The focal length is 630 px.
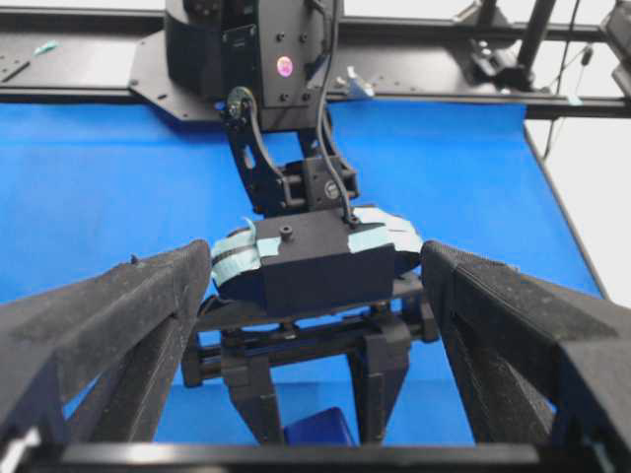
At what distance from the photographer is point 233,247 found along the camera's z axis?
0.268m

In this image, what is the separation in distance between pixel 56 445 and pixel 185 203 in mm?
474

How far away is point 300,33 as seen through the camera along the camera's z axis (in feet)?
0.997

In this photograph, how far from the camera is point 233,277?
258mm

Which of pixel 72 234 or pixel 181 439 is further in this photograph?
pixel 72 234

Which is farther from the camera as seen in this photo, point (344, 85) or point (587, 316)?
point (344, 85)

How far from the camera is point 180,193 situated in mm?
562

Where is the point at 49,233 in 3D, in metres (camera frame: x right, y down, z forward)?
(-0.212, 0.001, 0.522)

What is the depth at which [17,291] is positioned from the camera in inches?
18.91

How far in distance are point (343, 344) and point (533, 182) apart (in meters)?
0.367

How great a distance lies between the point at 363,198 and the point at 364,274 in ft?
1.037

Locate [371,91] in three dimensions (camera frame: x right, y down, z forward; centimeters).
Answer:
(6.9, -14.6, 65.3)

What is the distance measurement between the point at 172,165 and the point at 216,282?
34.3cm

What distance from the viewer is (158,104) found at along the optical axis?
61.2 centimetres

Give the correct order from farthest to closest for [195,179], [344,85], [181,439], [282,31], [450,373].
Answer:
[344,85] > [195,179] > [450,373] > [181,439] > [282,31]

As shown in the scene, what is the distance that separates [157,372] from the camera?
134 millimetres

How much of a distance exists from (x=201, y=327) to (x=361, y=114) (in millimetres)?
406

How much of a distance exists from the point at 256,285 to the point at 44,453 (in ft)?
0.583

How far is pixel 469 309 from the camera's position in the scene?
0.127 m

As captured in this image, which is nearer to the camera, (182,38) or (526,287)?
(526,287)

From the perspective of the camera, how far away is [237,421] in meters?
0.421

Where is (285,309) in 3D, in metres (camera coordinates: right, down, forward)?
(-0.008, 0.033, 0.265)

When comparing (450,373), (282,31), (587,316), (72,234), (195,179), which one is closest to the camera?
(587,316)
